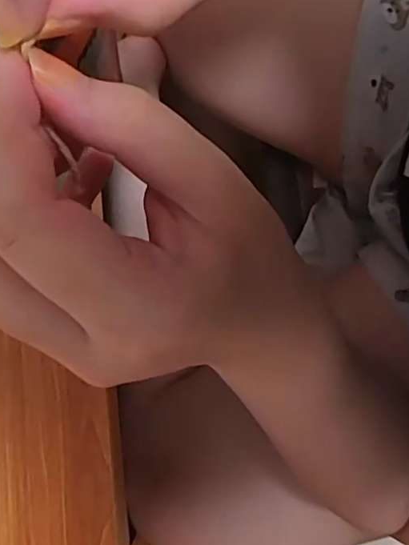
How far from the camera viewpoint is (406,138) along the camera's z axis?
47.7cm

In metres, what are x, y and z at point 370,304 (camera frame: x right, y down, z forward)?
(0.144, 0.024, 0.451)

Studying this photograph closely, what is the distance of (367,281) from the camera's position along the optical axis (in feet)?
1.589

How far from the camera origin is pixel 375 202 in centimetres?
48.6

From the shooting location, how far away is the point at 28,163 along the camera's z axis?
11.5 cm

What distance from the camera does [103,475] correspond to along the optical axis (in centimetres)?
24.4

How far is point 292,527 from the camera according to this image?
39.4 centimetres

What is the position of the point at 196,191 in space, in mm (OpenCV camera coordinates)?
(-2, -24, 144)

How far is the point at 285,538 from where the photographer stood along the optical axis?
0.395 metres

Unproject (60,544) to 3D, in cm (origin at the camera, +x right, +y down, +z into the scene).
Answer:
(-6.3, 11.8, 23.7)

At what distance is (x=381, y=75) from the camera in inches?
18.98

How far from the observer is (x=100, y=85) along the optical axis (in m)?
0.131
